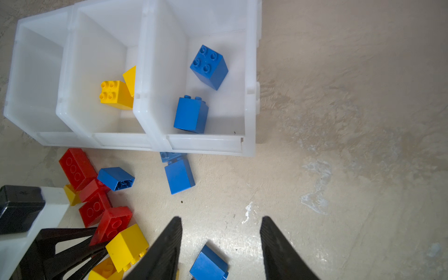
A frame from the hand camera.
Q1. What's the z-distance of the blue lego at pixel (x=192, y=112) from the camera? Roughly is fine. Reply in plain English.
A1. It's roughly 8 in from the lens.

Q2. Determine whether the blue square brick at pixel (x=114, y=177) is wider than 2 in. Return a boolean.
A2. false

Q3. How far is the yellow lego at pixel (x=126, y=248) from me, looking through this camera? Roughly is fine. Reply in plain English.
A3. Roughly 8 in.

